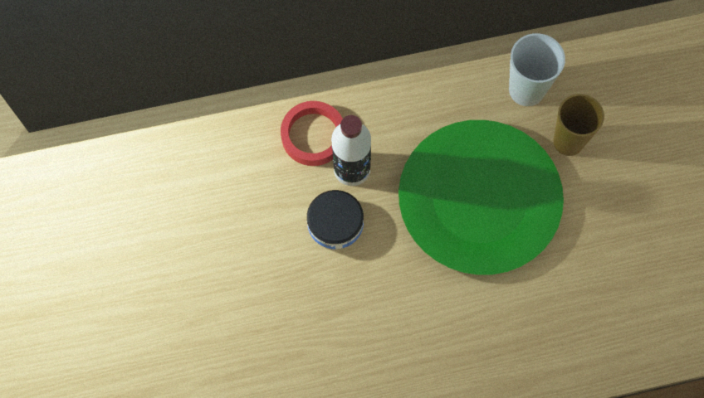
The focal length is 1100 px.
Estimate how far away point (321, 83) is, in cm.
248.5
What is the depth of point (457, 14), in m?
2.374
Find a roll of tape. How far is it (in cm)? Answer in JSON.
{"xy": [297, 114], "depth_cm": 170.2}
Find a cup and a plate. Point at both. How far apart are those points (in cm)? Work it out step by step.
Cup: at (579, 121), depth ≈ 167.7 cm
Plate: at (481, 196), depth ≈ 166.8 cm
Gap across the image ≈ 19.0 cm
Depth gap = 167.7 − 166.8 = 0.9 cm
Distance = √(gap across the image² + depth gap²) = √(19.0² + 0.9²) = 19.0 cm
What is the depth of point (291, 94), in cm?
247.7
